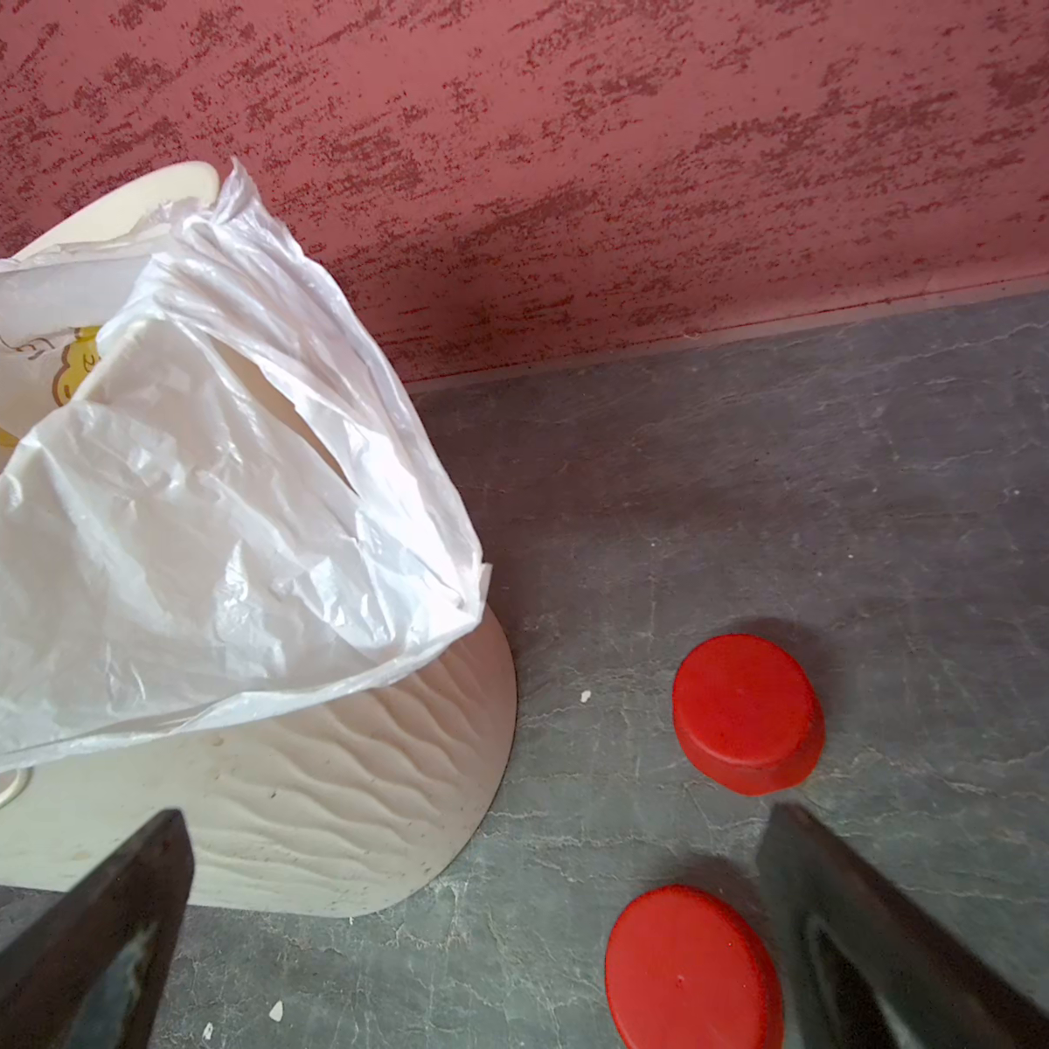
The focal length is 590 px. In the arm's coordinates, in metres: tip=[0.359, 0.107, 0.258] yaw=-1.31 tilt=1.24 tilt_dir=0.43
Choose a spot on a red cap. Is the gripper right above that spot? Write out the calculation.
Red cap: at (745, 705)
Spot straight below the gripper: (701, 996)
Gap right in the picture ≈ 0.047 m
Gap up in the picture ≈ 0.104 m
Picture right, in the arm's axes = (cos(yaw), sin(yaw)) = (cos(-1.31), sin(-1.31)) = (0.258, -0.966)
Picture up, in the arm's axes = (-sin(yaw), cos(yaw)) = (0.966, 0.258)
Move = gap right × picture right + gap up × picture up = 0.047 × (0.258, -0.966) + 0.104 × (0.966, 0.258) = (0.113, -0.019) m
Target = tip + move = (0.359, 0.107) + (0.113, -0.019) = (0.472, 0.088) m
Length of the move = √(0.113² + (-0.019)²) = 0.115 m
Lined up (within 0.02 m)? 0.115 ≥ 0.02, so no
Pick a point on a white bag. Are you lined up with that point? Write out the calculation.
White bag: at (209, 559)
Spot straight below the gripper: (701, 996)
Gap right in the picture ≈ -0.068 m
Gap up in the picture ≈ 0.067 m
Picture right, in the arm's axes = (cos(yaw), sin(yaw)) = (cos(-1.31), sin(-1.31)) = (0.258, -0.966)
Picture up, in the arm's axes = (-sin(yaw), cos(yaw)) = (0.966, 0.258)
Move = gap right × picture right + gap up × picture up = -0.068 × (0.258, -0.966) + 0.067 × (0.966, 0.258) = (0.047, 0.083) m
Target = tip + move = (0.359, 0.107) + (0.047, 0.083) = (0.406, 0.190) m
Length of the move = √(0.047² + 0.083²) = 0.095 m
Lined up (within 0.02 m)? 0.095 ≥ 0.02, so no
